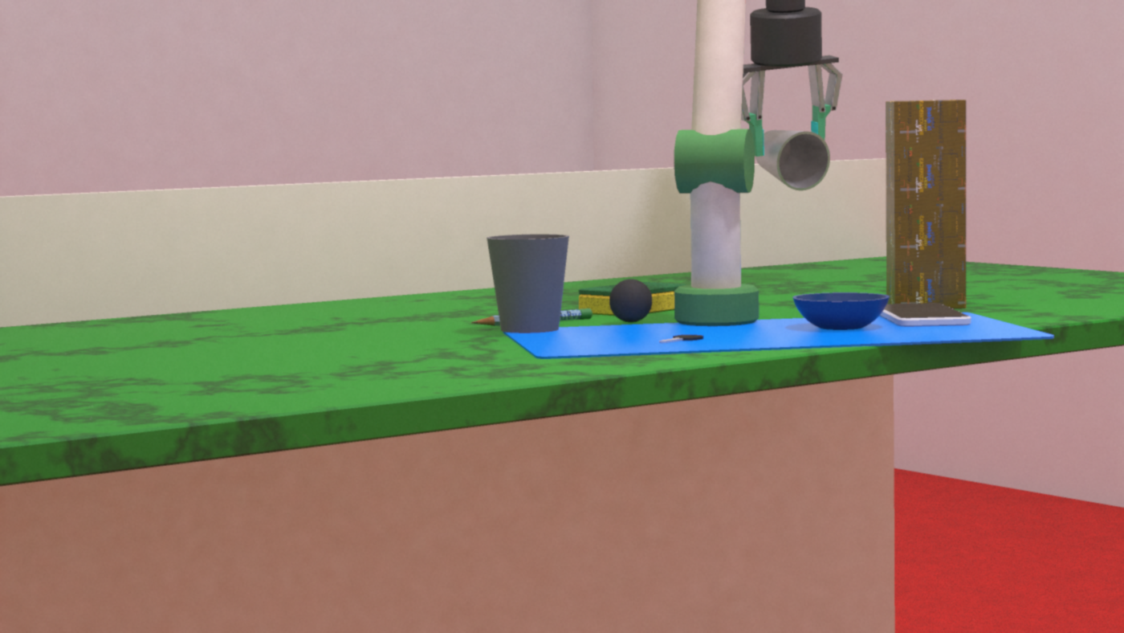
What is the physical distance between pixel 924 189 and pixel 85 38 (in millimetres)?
3251

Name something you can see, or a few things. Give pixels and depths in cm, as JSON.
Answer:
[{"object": "ball", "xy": [630, 300], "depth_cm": 203.8}, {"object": "phone", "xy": [924, 315], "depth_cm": 199.5}]

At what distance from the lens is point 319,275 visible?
237.6 cm

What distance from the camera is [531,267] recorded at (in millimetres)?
1970

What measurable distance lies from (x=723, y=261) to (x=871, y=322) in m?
0.157

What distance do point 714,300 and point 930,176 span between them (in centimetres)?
29.6

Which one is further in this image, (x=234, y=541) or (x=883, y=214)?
(x=883, y=214)

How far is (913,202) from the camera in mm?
2144

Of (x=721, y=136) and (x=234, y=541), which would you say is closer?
(x=721, y=136)

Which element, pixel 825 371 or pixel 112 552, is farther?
pixel 112 552

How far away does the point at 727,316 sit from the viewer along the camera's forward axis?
200.7 cm

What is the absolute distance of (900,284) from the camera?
2153 millimetres

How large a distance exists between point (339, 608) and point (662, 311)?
1.814 ft

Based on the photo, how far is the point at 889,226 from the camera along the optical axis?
2.195 meters

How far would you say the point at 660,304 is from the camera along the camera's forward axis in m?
2.177

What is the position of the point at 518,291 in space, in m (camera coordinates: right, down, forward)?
(-0.041, -0.024, 1.976)

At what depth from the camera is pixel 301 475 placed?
7.808 ft

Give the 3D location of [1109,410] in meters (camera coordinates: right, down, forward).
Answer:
(1.189, 0.205, 4.554)
